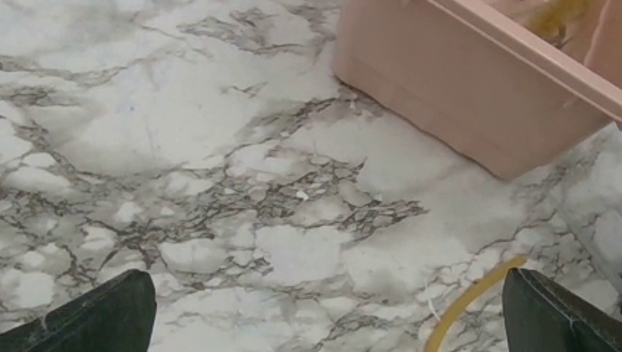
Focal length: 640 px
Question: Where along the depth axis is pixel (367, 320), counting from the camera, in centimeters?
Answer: That's 40.4cm.

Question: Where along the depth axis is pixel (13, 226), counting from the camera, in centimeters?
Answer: That's 37.8cm.

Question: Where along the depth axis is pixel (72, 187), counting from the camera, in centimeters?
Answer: That's 39.7cm.

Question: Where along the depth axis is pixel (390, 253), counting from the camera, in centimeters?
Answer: That's 43.0cm.

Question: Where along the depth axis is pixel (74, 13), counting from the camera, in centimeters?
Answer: That's 45.3cm.

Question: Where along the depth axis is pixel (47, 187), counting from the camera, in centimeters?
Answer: That's 39.4cm.

